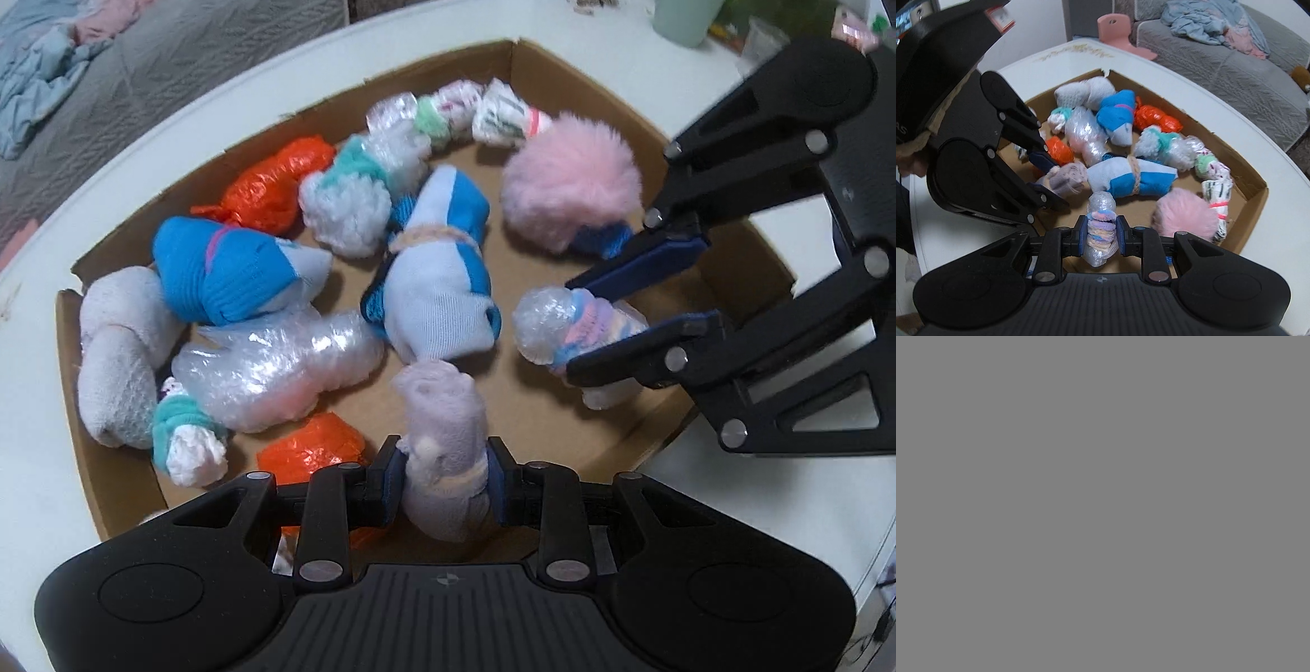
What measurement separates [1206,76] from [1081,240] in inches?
34.88

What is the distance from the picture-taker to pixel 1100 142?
0.198 metres

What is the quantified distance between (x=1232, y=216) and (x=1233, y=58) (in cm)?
81.3

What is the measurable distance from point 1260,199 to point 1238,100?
2.358 feet

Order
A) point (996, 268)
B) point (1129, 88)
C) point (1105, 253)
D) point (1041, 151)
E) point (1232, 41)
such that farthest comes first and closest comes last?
point (1232, 41) → point (1129, 88) → point (1041, 151) → point (1105, 253) → point (996, 268)

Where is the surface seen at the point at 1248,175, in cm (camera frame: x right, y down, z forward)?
(15.5, -0.5, 17.0)

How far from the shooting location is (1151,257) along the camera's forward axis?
2.75 inches

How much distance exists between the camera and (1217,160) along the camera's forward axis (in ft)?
0.591

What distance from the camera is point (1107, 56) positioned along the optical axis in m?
0.387

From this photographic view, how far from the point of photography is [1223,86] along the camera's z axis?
2.122ft

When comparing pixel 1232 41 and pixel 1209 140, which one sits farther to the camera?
pixel 1232 41

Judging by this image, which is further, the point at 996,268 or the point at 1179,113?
the point at 1179,113

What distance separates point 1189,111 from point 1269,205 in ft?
0.586

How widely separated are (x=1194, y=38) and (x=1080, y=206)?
0.888 meters

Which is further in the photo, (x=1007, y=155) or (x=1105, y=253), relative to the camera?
(x=1007, y=155)

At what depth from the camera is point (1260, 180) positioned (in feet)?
0.514

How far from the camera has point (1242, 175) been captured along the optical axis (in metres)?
0.176

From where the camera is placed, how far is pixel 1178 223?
0.136 meters

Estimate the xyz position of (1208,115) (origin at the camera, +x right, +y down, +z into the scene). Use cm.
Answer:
(15.7, -10.1, 25.7)

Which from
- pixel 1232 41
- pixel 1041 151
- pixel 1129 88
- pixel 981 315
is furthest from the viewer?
pixel 1232 41

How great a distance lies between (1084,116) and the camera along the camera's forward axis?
0.198 metres

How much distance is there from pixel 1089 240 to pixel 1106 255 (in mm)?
15

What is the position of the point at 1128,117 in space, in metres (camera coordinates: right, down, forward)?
(0.023, -0.071, 0.209)
